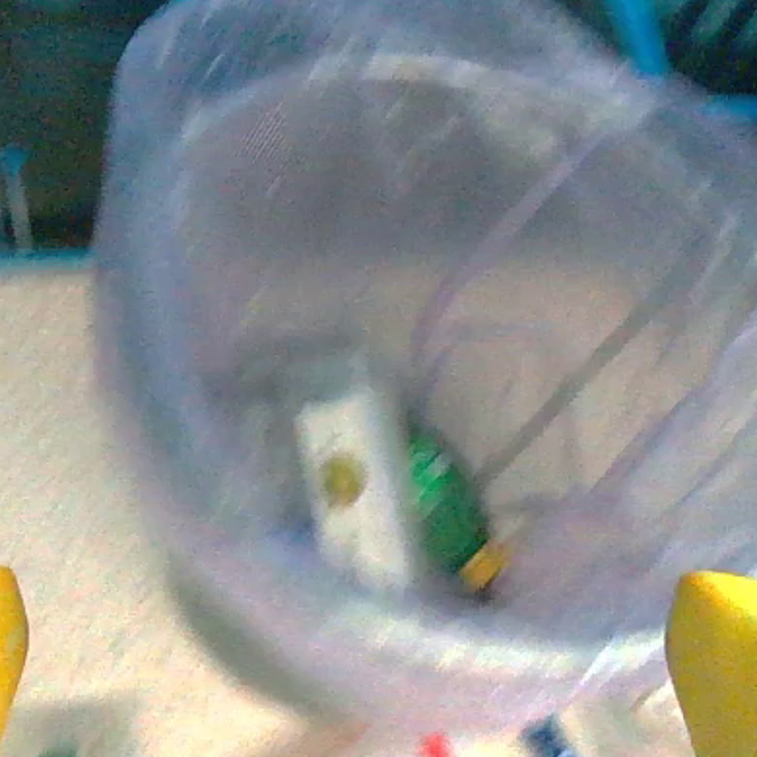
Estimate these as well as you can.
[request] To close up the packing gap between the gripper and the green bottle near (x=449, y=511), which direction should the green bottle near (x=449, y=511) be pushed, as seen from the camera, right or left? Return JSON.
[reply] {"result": "left"}
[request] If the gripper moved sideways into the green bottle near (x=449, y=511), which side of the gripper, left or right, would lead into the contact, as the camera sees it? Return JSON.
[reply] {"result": "right"}
